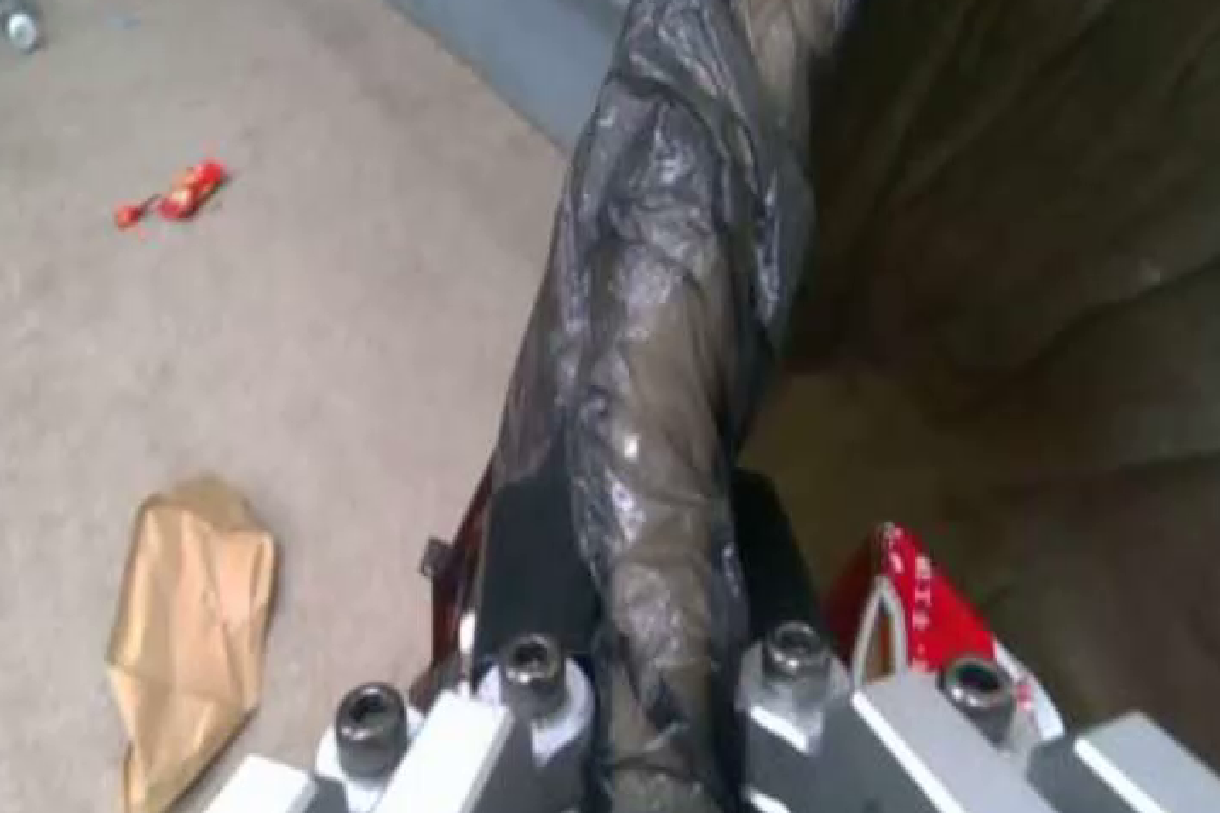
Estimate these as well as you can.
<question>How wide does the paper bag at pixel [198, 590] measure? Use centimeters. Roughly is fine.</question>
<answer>about 12 centimeters</answer>
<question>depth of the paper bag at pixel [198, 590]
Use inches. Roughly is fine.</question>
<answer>about 25 inches</answer>
